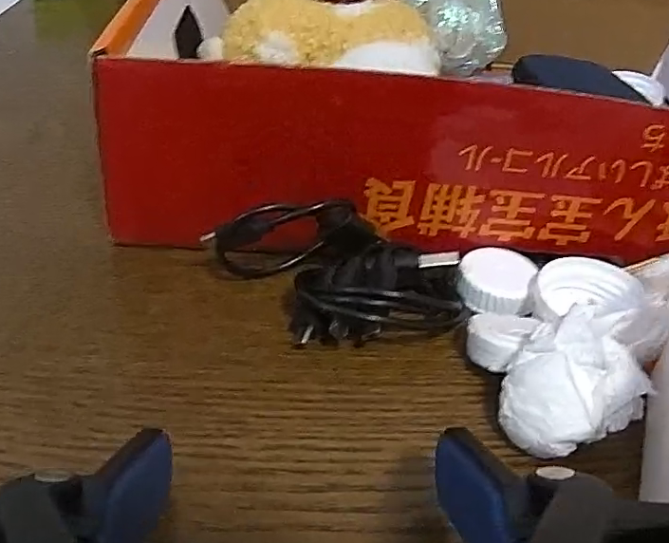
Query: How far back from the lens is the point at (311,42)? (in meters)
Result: Approx. 0.307 meters
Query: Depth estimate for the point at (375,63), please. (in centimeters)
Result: Approx. 28.8 centimeters
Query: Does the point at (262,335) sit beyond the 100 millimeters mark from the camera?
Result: Yes
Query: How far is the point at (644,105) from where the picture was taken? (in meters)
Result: Approx. 0.215 meters
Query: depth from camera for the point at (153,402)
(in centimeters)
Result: Approx. 19.1 centimeters
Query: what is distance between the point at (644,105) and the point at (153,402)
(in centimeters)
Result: Approx. 18.0 centimeters
